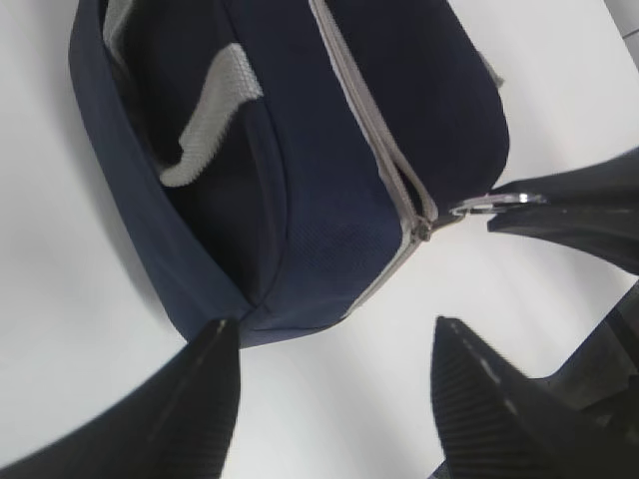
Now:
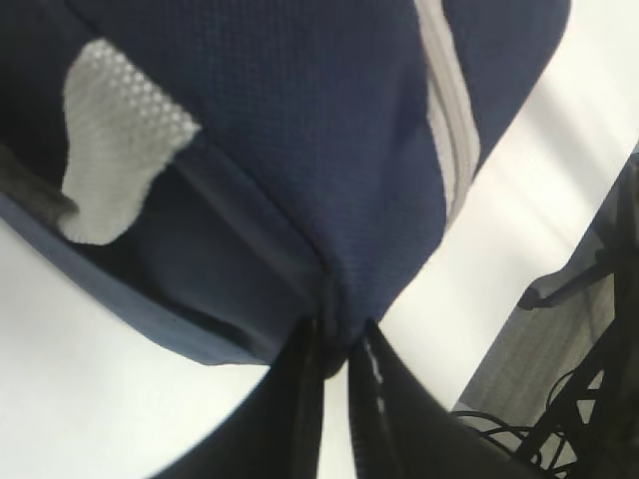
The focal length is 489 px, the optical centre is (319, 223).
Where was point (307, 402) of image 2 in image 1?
on the gripper
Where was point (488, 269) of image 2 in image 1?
hidden
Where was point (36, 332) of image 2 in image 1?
[114, 299]
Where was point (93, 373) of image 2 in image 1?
[144, 340]
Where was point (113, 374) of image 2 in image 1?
[157, 345]
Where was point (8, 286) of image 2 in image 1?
[105, 262]
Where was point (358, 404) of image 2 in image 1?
on the gripper
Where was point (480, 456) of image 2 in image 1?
on the gripper
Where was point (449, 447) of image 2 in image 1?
on the gripper
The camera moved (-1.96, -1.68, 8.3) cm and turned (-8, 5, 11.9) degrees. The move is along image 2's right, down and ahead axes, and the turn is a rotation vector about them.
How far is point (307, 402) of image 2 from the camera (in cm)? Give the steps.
Same point in image 1: it moves with the camera, so can't triangulate
Depth: about 8.2 cm
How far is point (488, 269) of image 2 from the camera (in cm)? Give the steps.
Same point in image 1: hidden, so can't triangulate
Depth: about 36.2 cm
